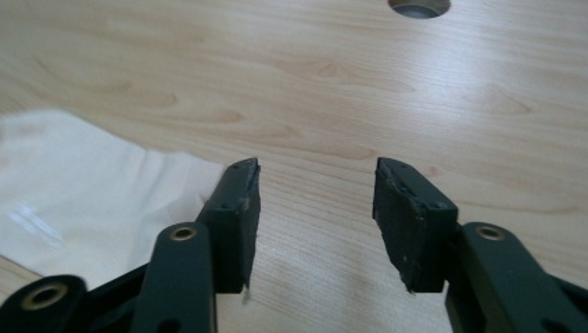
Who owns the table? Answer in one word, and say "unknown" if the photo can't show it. Unknown
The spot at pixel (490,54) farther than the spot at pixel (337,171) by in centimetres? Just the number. 4.3
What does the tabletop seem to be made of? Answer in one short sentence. It seems to be made of light wood or a wood-look laminate.
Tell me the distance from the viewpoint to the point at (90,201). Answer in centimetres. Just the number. 16.3
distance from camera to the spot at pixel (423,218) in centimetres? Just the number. 7.1
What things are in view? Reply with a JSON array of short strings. ["black gripper fingers", "white cloth-like item", "table with a wood-grain surface", "round hole in the table"]
